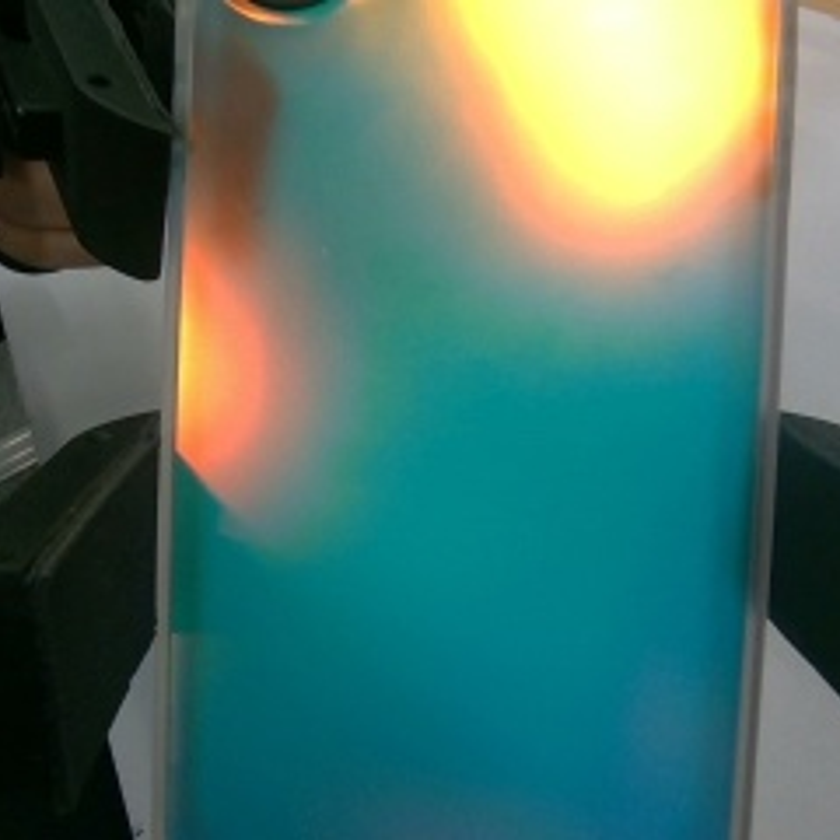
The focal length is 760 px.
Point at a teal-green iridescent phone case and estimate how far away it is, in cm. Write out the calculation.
Pixel: (470, 411)
Edges: (169, 409), (771, 430)
Size in the image = √((771 − 169)² + (430 − 409)²) = 602 px
Real size ≈ 6.7 cm
Distance = focal length × real size ÷ size in the image = 760 × 6.7 ÷ 602 = 8.5 cm
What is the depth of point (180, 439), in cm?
8.4
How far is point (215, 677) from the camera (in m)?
0.082
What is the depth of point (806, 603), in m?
0.083
